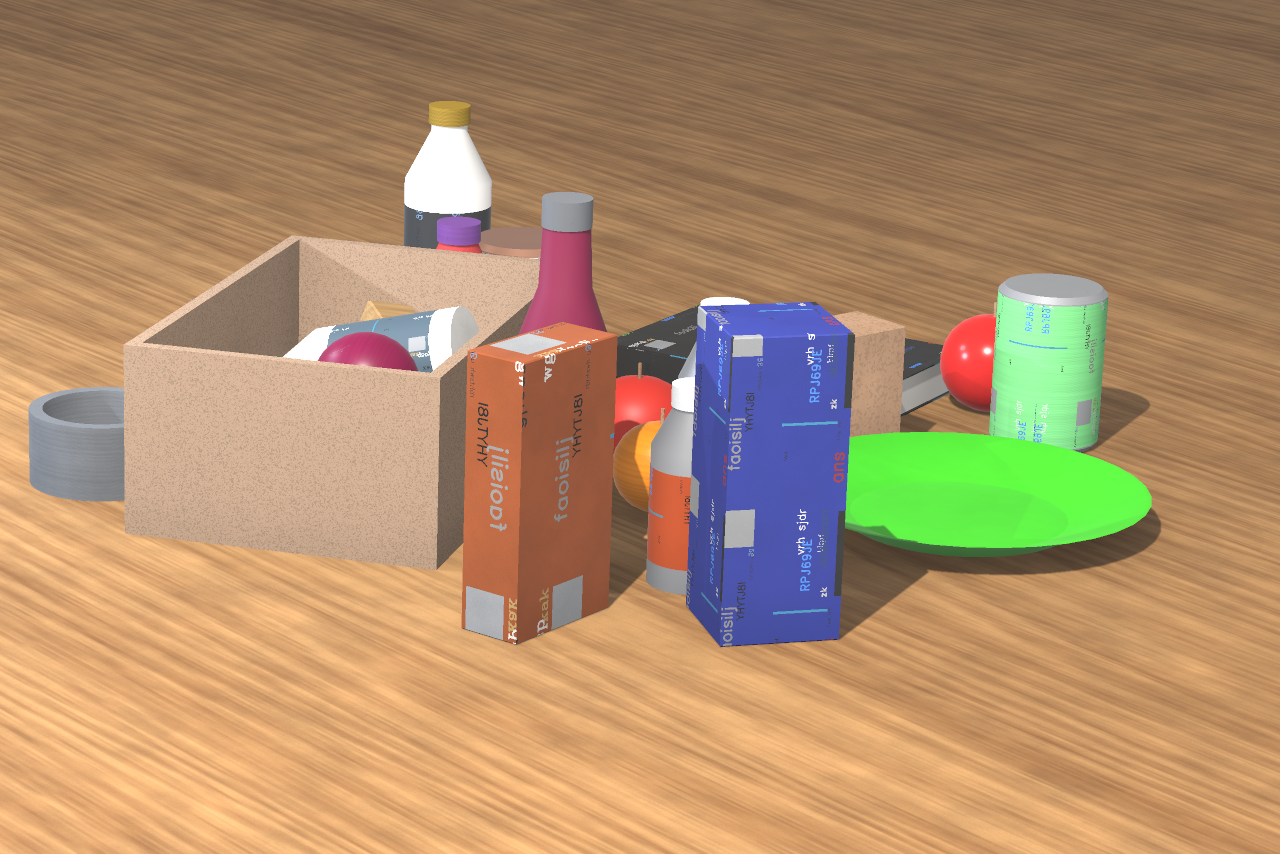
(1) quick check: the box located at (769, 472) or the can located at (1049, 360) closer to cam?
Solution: the box
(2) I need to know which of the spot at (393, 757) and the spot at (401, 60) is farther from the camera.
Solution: the spot at (401, 60)
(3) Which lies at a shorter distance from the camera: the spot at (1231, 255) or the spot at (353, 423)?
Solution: the spot at (353, 423)
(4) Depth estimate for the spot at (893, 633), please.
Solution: 2.08 metres
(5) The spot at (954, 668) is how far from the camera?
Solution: 2.03 metres
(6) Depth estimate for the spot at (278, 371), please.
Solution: 2.15 metres
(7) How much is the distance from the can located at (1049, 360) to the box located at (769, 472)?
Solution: 0.44 metres
